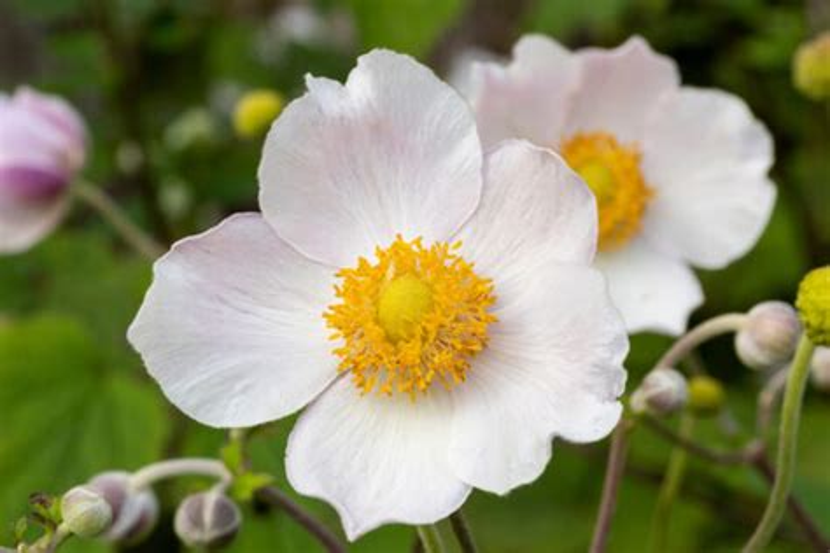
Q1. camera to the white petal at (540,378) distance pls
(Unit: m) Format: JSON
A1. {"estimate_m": 0.252}

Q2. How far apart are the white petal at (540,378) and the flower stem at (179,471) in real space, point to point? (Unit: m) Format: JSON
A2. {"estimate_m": 0.053}

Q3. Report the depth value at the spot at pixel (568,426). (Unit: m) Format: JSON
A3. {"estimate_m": 0.243}

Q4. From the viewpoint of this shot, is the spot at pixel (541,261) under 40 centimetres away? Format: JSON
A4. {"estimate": true}

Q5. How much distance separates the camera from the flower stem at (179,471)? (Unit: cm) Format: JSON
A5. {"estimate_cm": 26.7}

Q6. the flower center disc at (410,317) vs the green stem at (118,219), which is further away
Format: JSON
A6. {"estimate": "green stem"}

